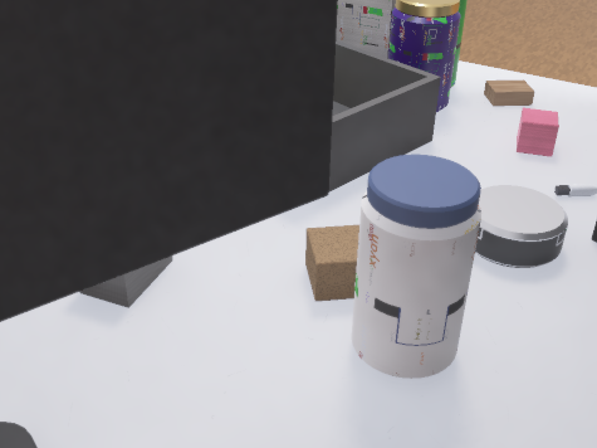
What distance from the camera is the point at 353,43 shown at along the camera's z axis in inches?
34.98

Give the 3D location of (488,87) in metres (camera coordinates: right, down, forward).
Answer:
(0.234, -0.168, 0.889)

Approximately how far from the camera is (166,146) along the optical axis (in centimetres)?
32.7

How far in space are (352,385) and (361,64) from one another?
1.439 ft

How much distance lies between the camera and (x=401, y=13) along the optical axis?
80.2 centimetres

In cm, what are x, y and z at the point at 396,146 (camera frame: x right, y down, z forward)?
(10.2, -8.1, 75.3)

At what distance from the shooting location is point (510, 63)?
9.016ft

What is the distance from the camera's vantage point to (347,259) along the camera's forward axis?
21.61 inches

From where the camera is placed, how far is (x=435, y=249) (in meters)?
0.433

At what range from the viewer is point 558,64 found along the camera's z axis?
108.03 inches

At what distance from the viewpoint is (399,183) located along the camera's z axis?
0.444m

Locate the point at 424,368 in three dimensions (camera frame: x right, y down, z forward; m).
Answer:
(0.084, 0.096, 0.487)

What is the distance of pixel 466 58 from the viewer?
2786 mm
